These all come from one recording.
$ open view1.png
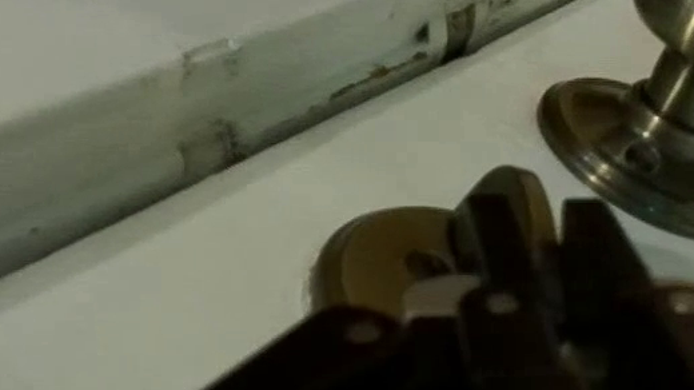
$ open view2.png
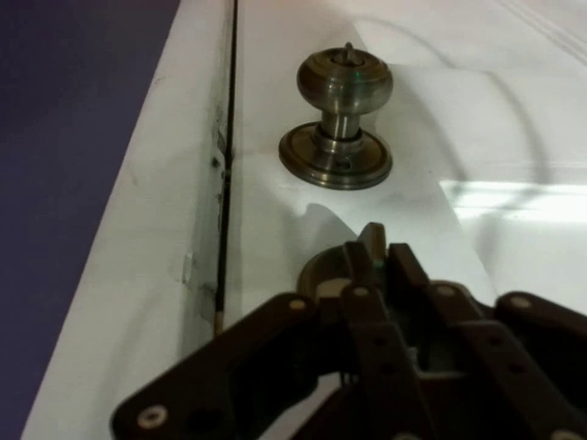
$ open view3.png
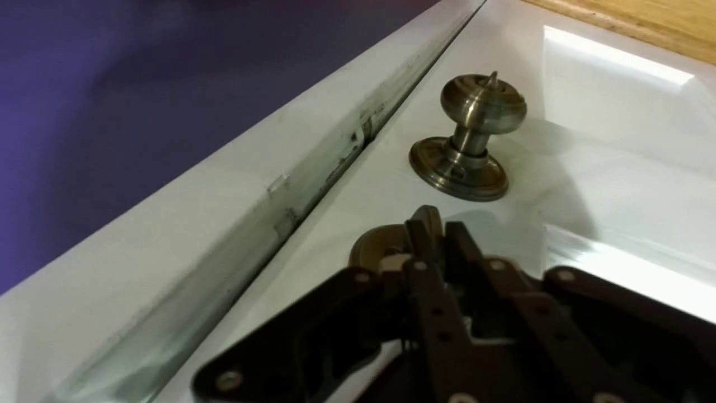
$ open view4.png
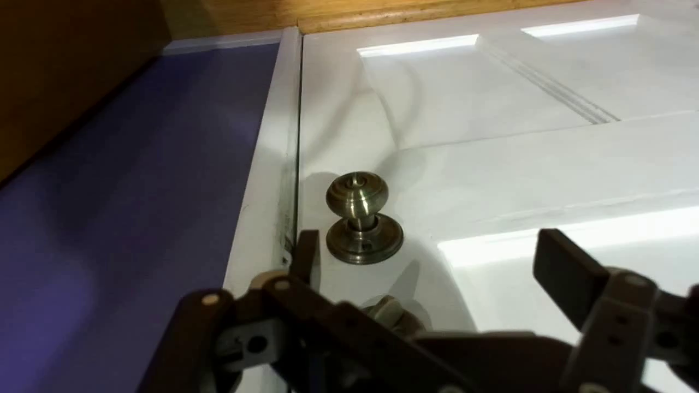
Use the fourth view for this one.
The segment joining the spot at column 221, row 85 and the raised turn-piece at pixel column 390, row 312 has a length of 0.654 metres.
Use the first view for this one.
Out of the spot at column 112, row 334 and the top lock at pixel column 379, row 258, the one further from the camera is the top lock at pixel column 379, row 258.
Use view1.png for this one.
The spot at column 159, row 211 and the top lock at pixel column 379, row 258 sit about 0.043 metres from each other.
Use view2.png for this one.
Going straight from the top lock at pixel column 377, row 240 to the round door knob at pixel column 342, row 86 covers 0.095 metres.
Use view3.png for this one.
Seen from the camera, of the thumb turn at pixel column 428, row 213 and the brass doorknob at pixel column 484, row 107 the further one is the brass doorknob.
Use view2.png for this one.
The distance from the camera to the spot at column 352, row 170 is 0.254 metres.
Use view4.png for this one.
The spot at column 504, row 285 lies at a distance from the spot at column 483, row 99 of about 0.407 metres.
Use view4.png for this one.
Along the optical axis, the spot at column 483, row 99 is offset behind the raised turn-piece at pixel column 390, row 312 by 0.388 metres.
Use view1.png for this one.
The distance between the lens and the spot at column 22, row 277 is 0.162 metres.
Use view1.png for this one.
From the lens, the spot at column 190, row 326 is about 0.166 metres away.
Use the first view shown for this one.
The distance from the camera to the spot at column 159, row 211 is 0.186 metres.
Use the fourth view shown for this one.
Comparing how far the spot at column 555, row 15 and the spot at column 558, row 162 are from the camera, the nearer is the spot at column 558, row 162.
